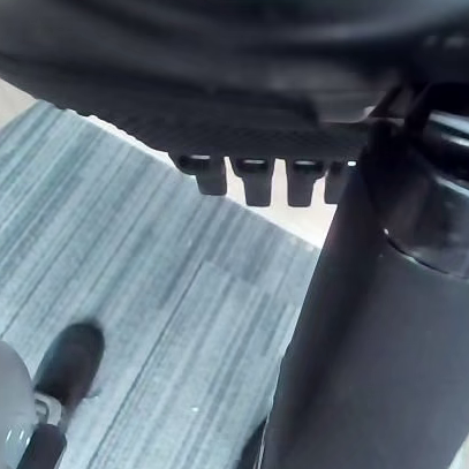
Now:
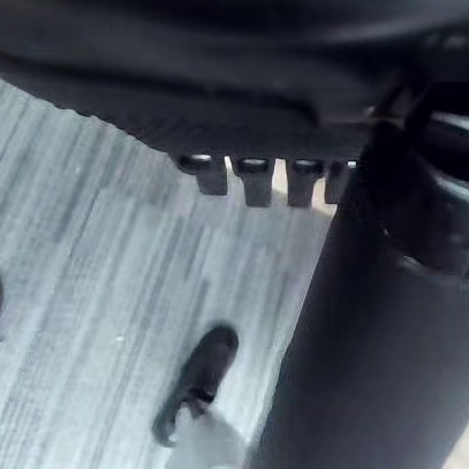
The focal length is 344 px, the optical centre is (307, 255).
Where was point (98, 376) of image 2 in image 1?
[171, 444]
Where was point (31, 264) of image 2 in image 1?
[136, 327]
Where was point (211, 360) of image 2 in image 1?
hidden
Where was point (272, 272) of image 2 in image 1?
hidden
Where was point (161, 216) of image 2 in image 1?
[251, 290]
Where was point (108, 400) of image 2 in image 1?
out of view
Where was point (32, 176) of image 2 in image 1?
[151, 248]
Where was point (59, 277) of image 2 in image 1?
[156, 341]
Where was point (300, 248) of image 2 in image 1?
hidden
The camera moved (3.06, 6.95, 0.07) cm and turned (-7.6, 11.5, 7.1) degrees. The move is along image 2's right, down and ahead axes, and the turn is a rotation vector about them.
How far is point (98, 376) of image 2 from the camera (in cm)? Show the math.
In image 1: (171, 444)
Lens distortion: small
Without the rotation = (171, 444) rotated by (7.6, -11.5, -7.1) degrees = (120, 423)
Parallax in y = 423 − 376 = 47 px
Pixels from centre = 423 − 255 = 168 px
Depth = (focal length × move down − pixels from centre × move ahead) ÷ parallax = (344 × 6.95 − 168 × 0.07) ÷ 47 = (2390.8 − 11.76) ÷ 47 = 2379.04 ÷ 47 = 50.6 cm
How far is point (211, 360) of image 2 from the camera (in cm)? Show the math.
In image 1: hidden, so can't triangulate
Depth by eye ≈ 55.8 cm
